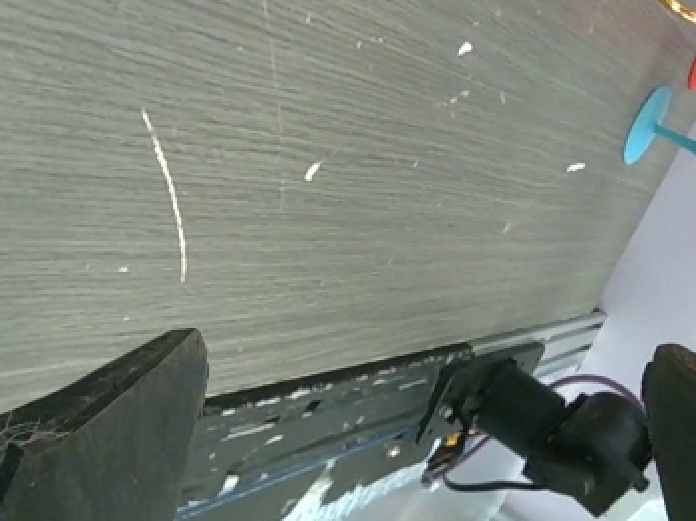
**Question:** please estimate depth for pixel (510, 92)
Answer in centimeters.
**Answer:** approximately 44.0 centimeters

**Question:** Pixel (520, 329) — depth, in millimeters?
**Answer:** approximately 684 millimeters

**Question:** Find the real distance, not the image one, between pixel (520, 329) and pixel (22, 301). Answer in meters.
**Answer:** approximately 0.498 meters

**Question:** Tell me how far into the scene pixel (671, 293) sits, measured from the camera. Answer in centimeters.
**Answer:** approximately 86.8 centimeters

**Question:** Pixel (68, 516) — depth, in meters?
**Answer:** approximately 0.099 meters

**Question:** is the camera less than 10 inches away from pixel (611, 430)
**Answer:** no

